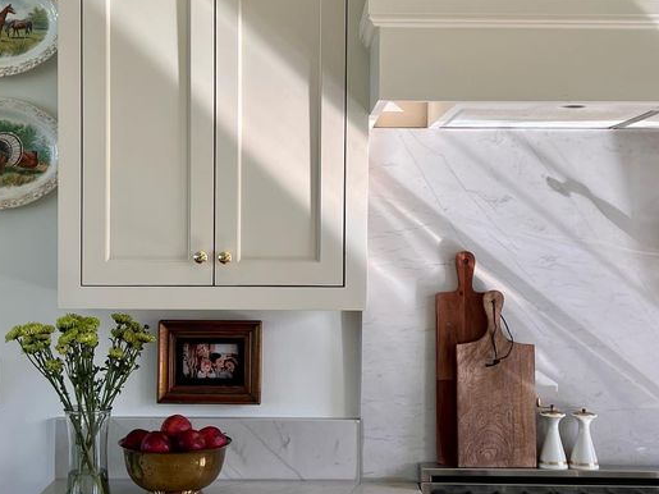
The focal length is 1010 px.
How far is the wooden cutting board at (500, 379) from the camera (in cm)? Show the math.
Edge pixels: (496, 290), (496, 469)
Actual size ≈ 40.0 cm
Apparent size = 469 - 290 = 179 px
Distance = focal length * actual size / apparent size = 1010 * 40.0 / 179 = 225.7 cm
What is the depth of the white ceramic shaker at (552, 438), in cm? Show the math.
Edge pixels: (551, 406), (553, 470)
Actual size ≈ 14.2 cm
Apparent size = sqrt((553 - 551)^2 + (470 - 406)^2) = 64 px
Distance = focal length * actual size / apparent size = 1010 * 14.2 / 64 = 224.1 cm
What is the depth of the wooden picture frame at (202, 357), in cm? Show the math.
Edge pixels: (157, 362), (261, 362)
Actual size ≈ 23.9 cm
Apparent size = 261 - 157 = 104 px
Distance = focal length * actual size / apparent size = 1010 * 23.9 / 104 = 232.1 cm
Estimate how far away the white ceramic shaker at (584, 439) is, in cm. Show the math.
Edge pixels: (584, 409), (583, 470)
Actual size ≈ 13.7 cm
Apparent size = sqrt((584 - 583)^2 + (470 - 409)^2) = 61 px
Distance = focal length * actual size / apparent size = 1010 * 13.7 / 61 = 226.8 cm
